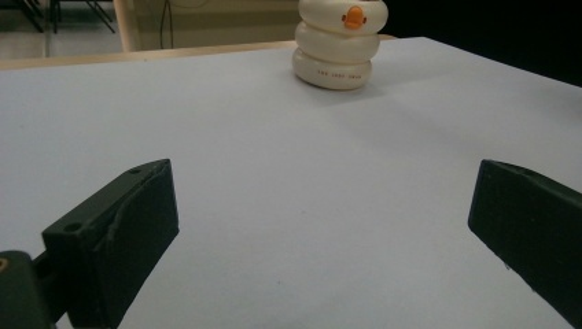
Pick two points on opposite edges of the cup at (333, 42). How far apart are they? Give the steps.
Real span: about 9.6 cm
Endpoints: (296, 38), (378, 47)
Apparent span = sqrt((378 - 296)^2 + (47 - 38)^2) = 82 px
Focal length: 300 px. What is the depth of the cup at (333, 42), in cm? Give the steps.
Depth = focal length * real span / apparent span = 300 * 9.6 / 82 = 35.1 cm
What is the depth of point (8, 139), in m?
0.220
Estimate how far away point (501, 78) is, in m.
0.482
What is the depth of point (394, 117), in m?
0.325
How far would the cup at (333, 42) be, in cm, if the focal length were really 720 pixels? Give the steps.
Depth = focal length * real span / apparent span = 720 * 9.6 / 82 = 84.3 cm
